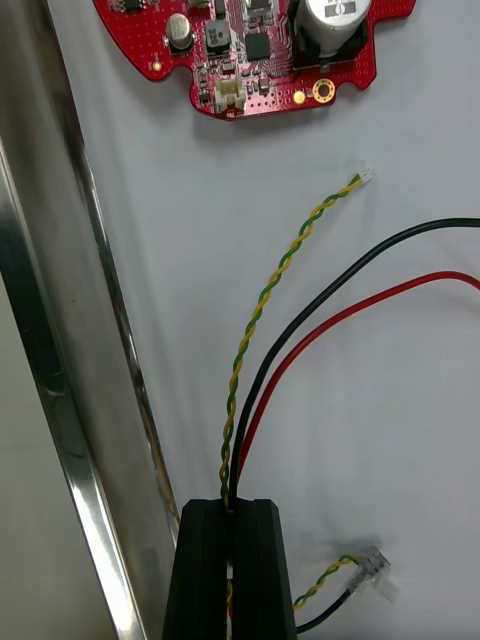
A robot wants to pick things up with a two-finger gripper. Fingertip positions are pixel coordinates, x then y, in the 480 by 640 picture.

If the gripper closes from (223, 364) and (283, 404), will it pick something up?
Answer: Yes

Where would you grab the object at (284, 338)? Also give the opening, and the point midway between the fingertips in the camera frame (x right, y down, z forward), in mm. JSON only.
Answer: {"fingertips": [[211, 335], [295, 426]], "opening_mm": 41, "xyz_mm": [7, 20, 129]}

